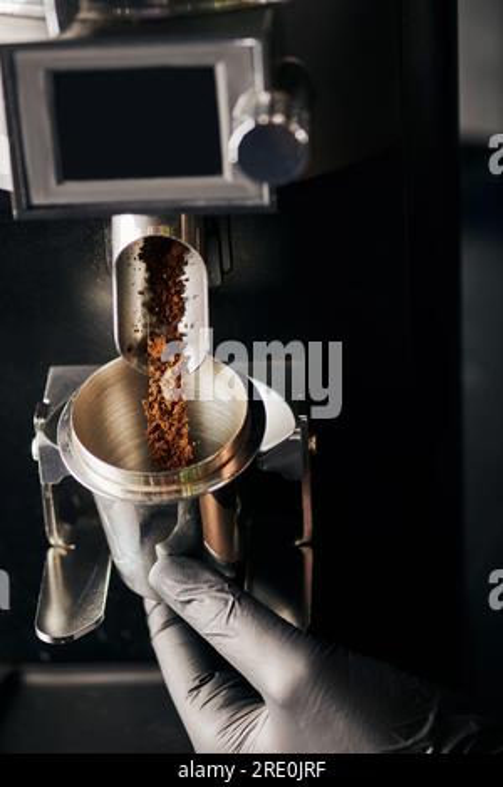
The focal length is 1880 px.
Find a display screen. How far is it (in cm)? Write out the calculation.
Position in the image: (136, 123)
Edge pixels: (54, 123), (218, 123)
Size in pixels = 218 - 54 = 164 px
Physical size ≈ 4.7 cm
Depth = focal length × physical size / size in pixels = 1880 × 4.7 / 164 = 53.9 cm
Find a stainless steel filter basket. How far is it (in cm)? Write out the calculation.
Position in the image: (129, 464)
Edge pixels: (98, 509), (237, 374)
Size in pixels = √((237 - 98)² + (509 - 374)²) = 194 px
Physical size ≈ 7.0 cm
Depth = focal length × physical size / size in pixels = 1880 × 7.0 / 194 = 67.8 cm
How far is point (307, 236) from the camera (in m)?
0.707
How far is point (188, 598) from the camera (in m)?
0.692
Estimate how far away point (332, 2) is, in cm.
58.2
